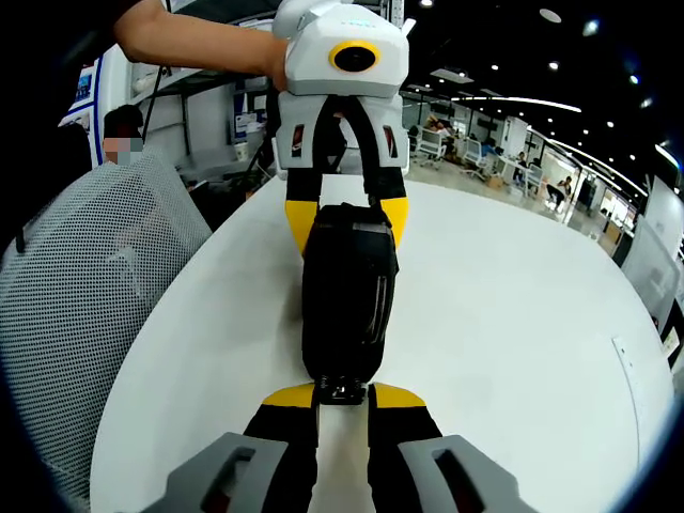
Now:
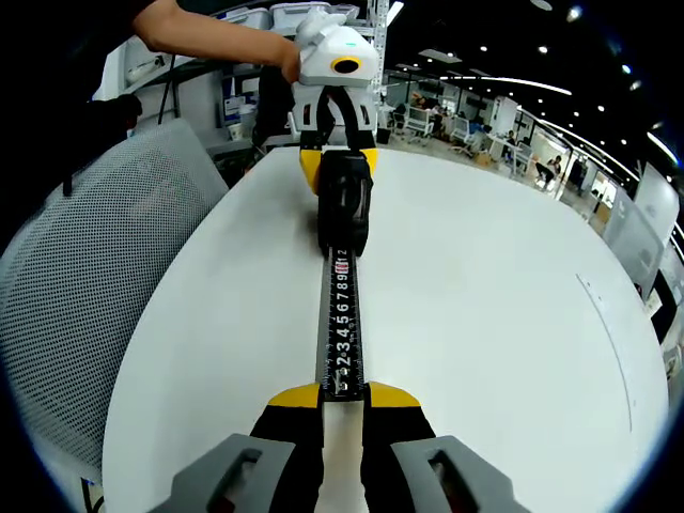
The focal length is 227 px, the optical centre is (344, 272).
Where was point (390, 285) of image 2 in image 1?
hidden
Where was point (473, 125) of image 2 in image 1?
[485, 147]
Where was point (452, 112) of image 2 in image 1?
[464, 134]
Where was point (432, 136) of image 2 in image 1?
[444, 159]
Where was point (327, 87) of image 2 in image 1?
[331, 97]
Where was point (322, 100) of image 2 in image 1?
[323, 120]
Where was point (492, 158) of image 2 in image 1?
[504, 181]
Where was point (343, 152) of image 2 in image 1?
[352, 211]
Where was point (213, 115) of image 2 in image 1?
[223, 132]
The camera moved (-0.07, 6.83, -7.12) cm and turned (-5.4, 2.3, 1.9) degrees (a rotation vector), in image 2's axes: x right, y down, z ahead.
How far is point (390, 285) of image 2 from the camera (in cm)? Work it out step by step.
Match in image 1: hidden, so can't triangulate
Depth: about 19.1 cm
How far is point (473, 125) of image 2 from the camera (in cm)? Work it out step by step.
Match in image 1: (485, 147)
Lens distortion: too large to triangulate
Depth: about 349.4 cm
